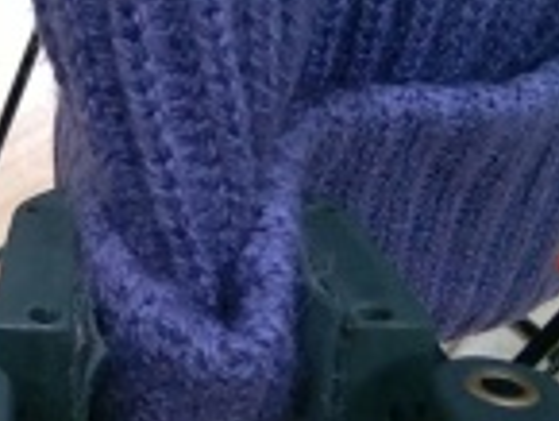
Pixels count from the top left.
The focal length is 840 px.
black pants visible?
no
Point to a folded cuff, then give the depth in centimeters.
[194, 326], 7.7 cm
Is the point at [487, 260] less than 5 cm out from the lens?
no
